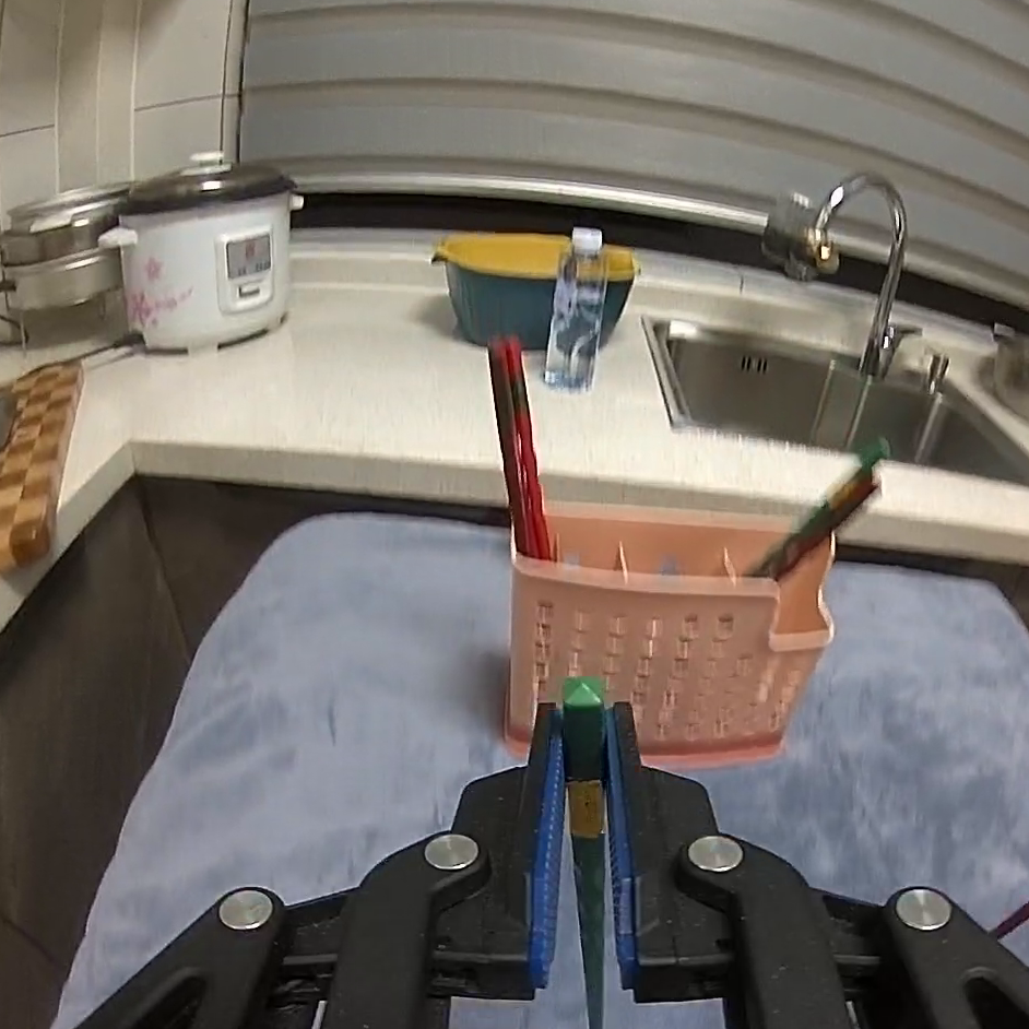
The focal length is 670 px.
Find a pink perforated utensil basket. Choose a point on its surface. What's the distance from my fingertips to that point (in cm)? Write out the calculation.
Where the fingertips would meet: at (582, 722), depth ≈ 13.1 cm
Pink perforated utensil basket: at (646, 603), depth ≈ 33.8 cm
Forward = object depth − fingertip depth = 33.8 − 13.1 = 20.7 cm
Right of the fingertips ≈ 3.2 cm
Down from the fingertips ≈ -0.6 cm
Total distance = √(forward² + right² + down²) = √(20.7² + 3.2² + (-0.6)²) = 21.0 cm
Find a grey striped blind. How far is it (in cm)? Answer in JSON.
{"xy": [682, 26], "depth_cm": 83.2}
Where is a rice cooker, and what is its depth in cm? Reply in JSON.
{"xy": [202, 234], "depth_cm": 64.9}
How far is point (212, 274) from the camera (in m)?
0.684
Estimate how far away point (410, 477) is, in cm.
59.8
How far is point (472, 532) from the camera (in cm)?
60.0
